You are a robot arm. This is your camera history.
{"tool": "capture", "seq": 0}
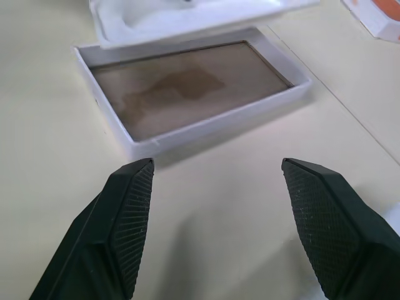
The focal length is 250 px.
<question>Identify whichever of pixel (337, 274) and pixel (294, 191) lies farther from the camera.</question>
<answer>Pixel (294, 191)</answer>
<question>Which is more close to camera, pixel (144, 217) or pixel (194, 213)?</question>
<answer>Pixel (144, 217)</answer>
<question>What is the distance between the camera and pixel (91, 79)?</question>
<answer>17.1 cm</answer>
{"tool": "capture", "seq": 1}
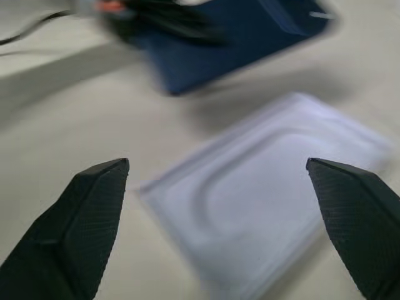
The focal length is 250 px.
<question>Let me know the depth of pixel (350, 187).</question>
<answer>7.4 cm</answer>
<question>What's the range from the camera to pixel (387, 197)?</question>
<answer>6.4 cm</answer>
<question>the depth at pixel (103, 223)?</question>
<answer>7.4 cm</answer>
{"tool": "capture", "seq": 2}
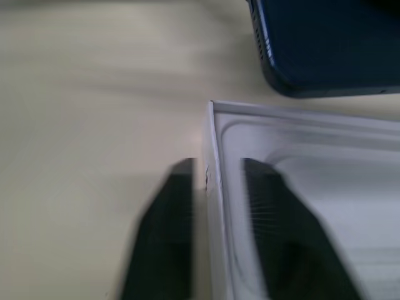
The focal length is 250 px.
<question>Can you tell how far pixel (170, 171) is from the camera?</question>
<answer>8.7 cm</answer>
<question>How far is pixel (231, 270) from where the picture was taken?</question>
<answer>9.0 cm</answer>
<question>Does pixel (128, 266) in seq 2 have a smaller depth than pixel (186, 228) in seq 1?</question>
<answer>Yes</answer>
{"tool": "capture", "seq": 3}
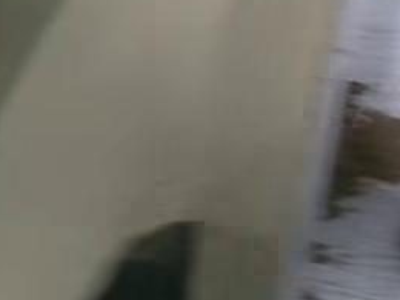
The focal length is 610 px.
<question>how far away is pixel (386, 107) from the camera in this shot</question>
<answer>11.9 cm</answer>
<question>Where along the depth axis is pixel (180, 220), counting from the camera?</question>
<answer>11.2 cm</answer>
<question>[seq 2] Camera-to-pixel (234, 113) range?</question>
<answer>12.8 cm</answer>
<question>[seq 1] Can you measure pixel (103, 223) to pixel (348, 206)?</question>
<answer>7.5 cm</answer>
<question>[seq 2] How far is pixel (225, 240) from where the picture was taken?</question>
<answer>9.4 cm</answer>
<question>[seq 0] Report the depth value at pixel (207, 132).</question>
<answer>18.1 cm</answer>
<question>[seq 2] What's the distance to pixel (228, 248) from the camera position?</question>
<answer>9.3 cm</answer>
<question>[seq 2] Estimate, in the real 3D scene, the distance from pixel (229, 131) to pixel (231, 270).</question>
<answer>6.3 cm</answer>
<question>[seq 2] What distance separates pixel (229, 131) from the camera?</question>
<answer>12.4 cm</answer>
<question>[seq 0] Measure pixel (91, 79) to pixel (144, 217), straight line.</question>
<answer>12.7 cm</answer>
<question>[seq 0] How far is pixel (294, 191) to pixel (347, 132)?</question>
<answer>17.5 cm</answer>
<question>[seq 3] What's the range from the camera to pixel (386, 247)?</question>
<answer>11.2 cm</answer>
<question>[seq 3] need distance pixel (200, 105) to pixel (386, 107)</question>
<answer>3.7 cm</answer>
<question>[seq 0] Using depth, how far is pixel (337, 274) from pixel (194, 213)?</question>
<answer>8.9 cm</answer>
